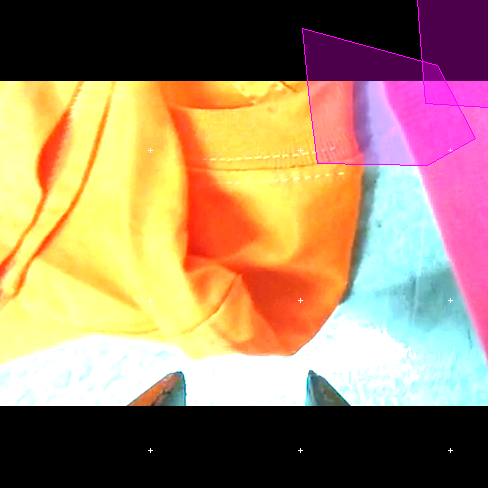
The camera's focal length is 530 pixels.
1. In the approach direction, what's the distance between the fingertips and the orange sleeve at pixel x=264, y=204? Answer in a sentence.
Measured along the approach axis, the fingertips are short of the orange sleeve at pixel x=264, y=204 by 47 mm.
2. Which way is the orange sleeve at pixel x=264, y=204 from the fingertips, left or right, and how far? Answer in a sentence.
Centering the tool tip on the orange sleeve at pixel x=264, y=204 calls for a sideways translation of 5 mm to the right.
